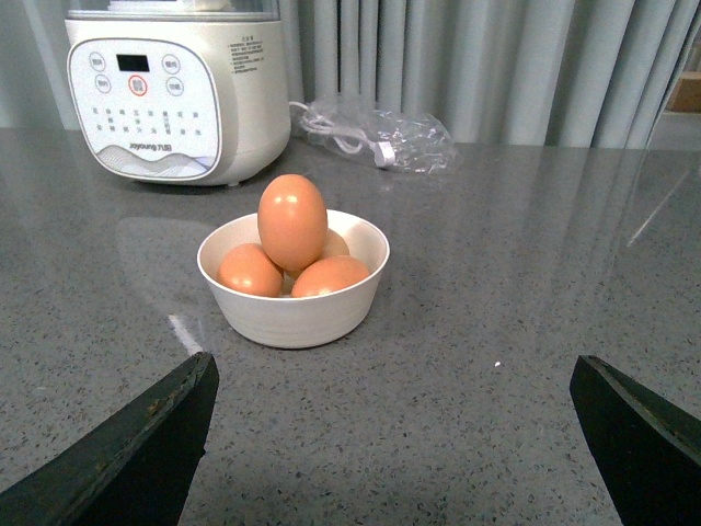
Estimate the distance from the fingertips to the egg at (292, 221).
[A] 168 millimeters
[B] 77 millimeters
[A] 168 millimeters
